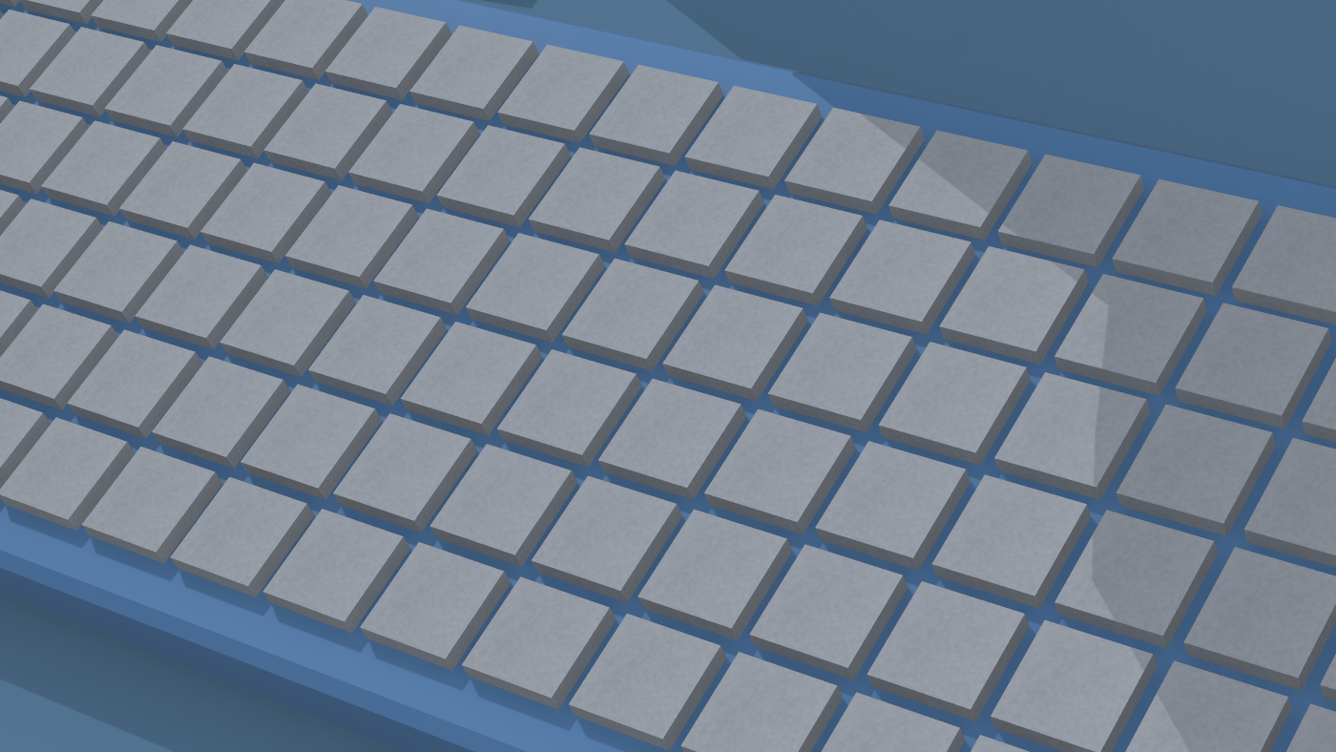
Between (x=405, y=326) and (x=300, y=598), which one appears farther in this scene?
(x=405, y=326)

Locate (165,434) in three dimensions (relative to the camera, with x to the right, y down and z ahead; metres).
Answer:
(-0.079, 0.009, 0.463)

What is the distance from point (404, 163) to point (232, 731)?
0.329 feet

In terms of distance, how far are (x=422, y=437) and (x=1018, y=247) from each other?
94 mm

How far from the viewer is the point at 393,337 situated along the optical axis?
461mm

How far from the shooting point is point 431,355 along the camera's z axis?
0.456 metres

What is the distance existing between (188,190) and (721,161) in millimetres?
96

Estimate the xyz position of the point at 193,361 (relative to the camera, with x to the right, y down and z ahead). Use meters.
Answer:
(-0.076, -0.002, 0.473)

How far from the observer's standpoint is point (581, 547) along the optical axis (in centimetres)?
42.3

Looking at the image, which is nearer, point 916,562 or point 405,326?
point 916,562

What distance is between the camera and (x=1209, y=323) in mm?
418

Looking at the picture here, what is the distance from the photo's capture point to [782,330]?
1.435 feet

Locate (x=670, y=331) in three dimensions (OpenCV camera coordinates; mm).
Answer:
(0, -7, 446)

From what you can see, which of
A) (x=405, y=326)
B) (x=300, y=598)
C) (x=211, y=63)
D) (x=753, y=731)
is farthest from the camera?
(x=211, y=63)

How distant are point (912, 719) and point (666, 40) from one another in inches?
6.64

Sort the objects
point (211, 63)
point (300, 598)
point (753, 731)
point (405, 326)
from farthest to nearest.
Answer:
point (211, 63), point (405, 326), point (300, 598), point (753, 731)

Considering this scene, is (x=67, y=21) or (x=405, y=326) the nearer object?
(x=405, y=326)

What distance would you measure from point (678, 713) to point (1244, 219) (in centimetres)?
10.9

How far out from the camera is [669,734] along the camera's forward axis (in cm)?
39.9

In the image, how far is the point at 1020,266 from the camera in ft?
1.415

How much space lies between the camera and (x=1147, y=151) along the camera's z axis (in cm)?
44.2

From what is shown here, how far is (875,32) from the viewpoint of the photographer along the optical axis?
0.501 meters
